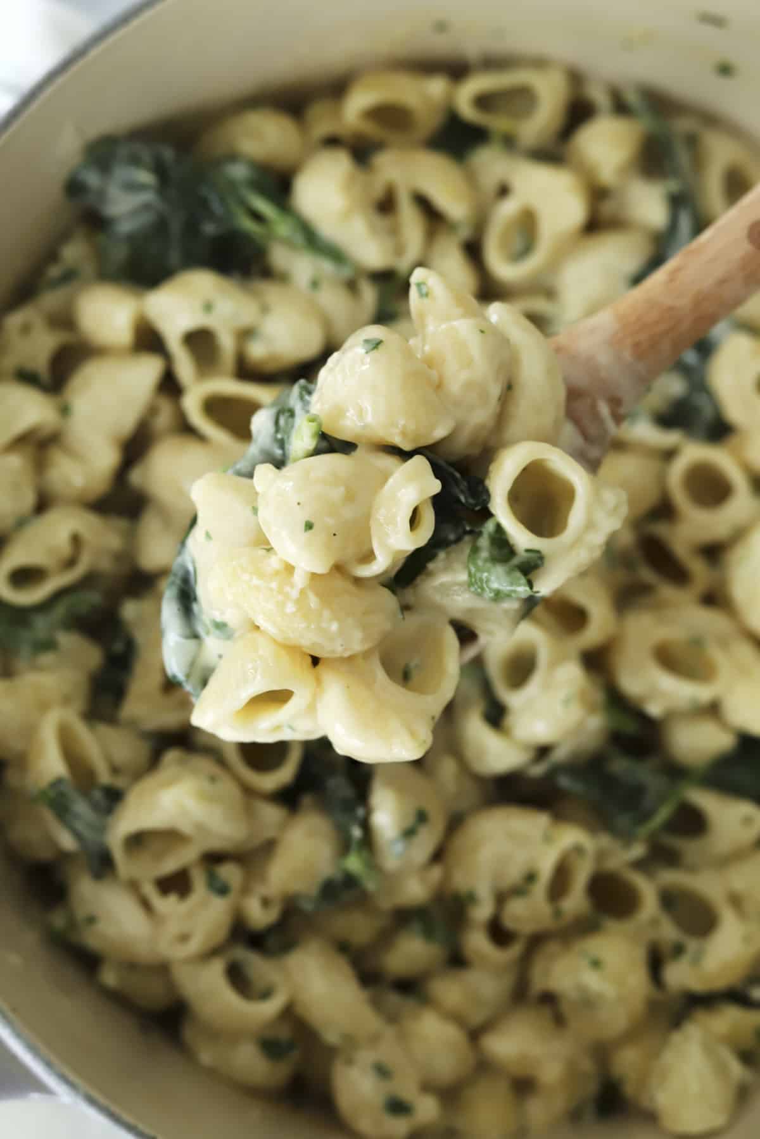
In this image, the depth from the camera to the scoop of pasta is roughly 29.6 cm.
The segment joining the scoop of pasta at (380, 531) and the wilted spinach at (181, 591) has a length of 5.6 cm.
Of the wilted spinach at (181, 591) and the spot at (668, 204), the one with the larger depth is the spot at (668, 204).
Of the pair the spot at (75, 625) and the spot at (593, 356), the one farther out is the spot at (75, 625).
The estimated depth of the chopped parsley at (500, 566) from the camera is 30.6 cm.
